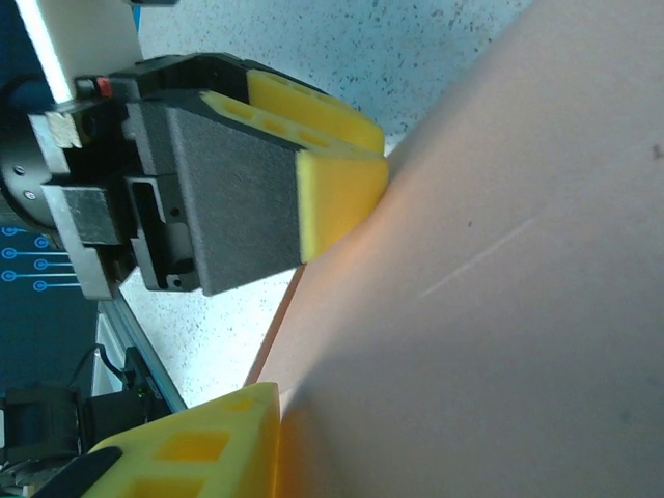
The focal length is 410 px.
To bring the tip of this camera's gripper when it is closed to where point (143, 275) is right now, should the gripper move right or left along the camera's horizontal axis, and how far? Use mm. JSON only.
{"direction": "left", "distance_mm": 63}

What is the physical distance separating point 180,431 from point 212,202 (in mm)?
63

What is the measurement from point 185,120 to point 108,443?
0.245 feet

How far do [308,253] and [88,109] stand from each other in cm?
7.3

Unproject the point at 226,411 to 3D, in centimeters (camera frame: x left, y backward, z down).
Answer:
(2.0, -7.7, 3.0)

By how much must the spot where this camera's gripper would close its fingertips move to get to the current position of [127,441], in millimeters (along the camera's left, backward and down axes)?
(35, 27, -4)

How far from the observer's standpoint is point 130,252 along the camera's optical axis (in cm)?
13.5

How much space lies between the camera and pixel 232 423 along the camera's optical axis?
72 mm

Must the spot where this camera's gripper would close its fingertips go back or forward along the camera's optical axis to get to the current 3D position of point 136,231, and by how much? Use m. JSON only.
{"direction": "forward", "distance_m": 0.031}

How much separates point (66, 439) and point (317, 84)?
39.4cm

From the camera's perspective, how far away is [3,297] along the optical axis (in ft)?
2.01

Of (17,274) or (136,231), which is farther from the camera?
(17,274)

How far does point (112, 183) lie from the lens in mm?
113

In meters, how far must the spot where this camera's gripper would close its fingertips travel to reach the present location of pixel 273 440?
0.02

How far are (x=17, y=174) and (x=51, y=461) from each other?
14.03 inches

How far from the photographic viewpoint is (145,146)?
0.362ft

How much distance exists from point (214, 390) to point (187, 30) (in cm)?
35.0

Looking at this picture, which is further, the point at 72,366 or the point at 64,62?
the point at 72,366

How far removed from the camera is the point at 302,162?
0.11 metres

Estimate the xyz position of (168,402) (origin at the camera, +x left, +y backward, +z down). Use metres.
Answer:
(0.180, -0.440, 0.162)

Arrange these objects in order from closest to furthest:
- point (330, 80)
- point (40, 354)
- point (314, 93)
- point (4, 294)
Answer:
point (314, 93) → point (330, 80) → point (4, 294) → point (40, 354)

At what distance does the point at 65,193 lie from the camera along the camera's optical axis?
111 mm

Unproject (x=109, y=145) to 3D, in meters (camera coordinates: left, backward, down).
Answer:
(0.069, -0.124, -0.033)

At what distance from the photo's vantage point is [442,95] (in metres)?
0.18

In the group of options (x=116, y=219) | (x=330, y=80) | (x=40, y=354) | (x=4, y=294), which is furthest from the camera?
(x=40, y=354)

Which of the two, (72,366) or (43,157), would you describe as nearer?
(43,157)

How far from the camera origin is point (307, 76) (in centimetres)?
25.4
